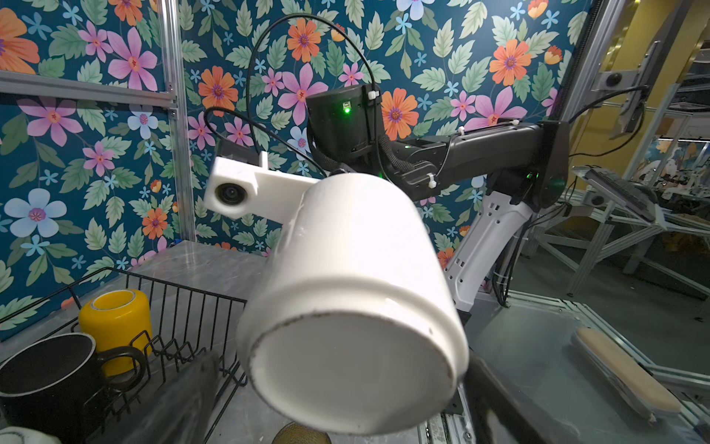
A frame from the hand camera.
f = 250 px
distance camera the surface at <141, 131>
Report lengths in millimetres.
644 millimeters
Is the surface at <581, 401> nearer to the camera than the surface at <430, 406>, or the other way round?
The surface at <430, 406>
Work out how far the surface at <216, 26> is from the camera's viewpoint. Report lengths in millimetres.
651 millimeters
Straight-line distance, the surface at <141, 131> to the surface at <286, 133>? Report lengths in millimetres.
369 millimeters
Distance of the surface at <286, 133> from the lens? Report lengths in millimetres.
716 millimeters
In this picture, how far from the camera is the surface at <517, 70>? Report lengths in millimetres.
588 millimeters
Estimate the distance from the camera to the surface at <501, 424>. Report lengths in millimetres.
65 millimeters
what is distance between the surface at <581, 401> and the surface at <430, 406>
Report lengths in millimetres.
634 millimeters
